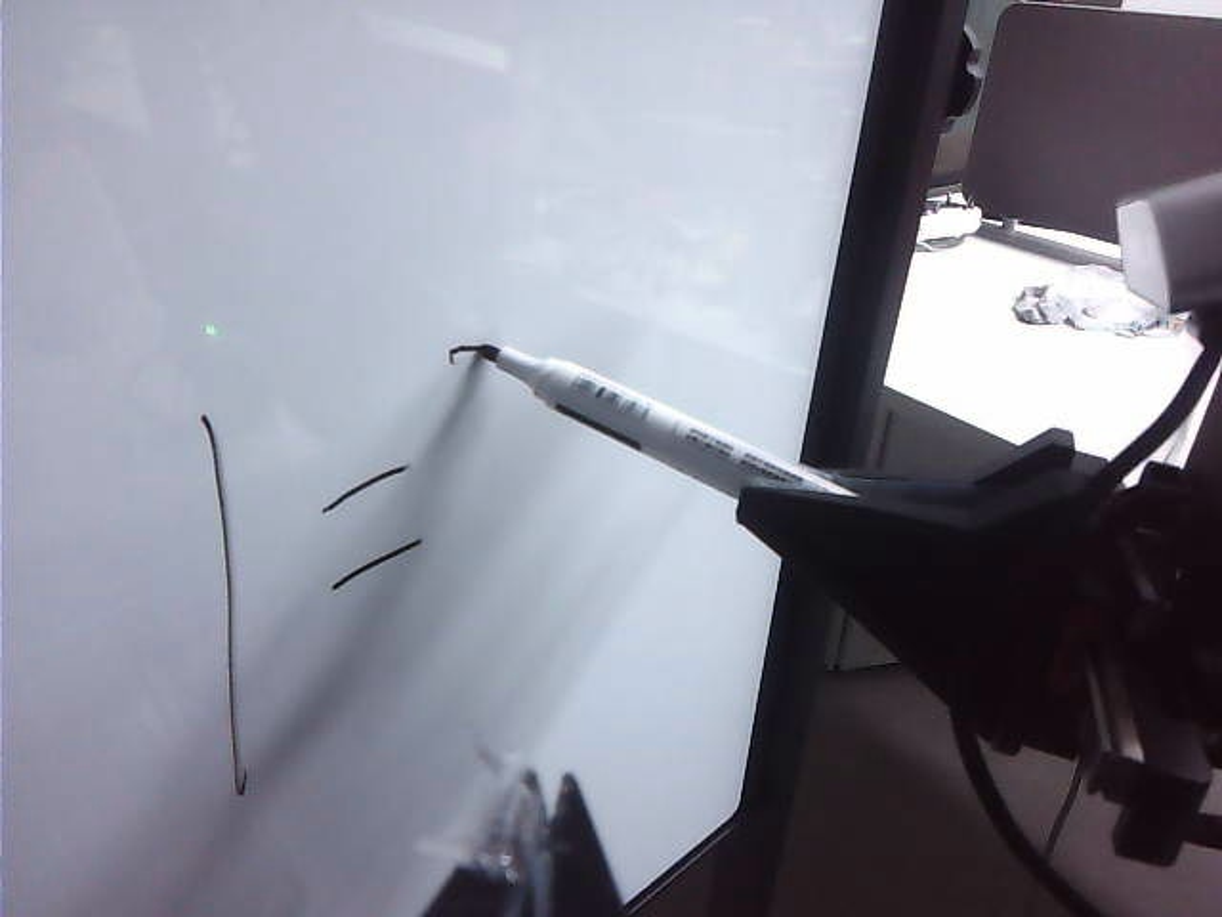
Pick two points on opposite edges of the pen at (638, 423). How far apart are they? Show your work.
Actual size ≈ 10.3 cm
Opposite edges: (462, 345), (779, 486)
Size in pixels = √((779 - 462)² + (486 - 345)²) = 347 px
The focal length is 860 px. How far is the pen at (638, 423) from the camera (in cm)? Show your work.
Depth = focal length · actual size / size in pixels = 860 · 10.3 / 347 = 25.5 cm
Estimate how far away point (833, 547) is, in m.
0.22
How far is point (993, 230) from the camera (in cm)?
151.2
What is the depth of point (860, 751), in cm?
143.1
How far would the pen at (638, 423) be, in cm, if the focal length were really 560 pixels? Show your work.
Depth = focal length · actual size / size in pixels = 560 · 10.3 / 347 = 16.6 cm
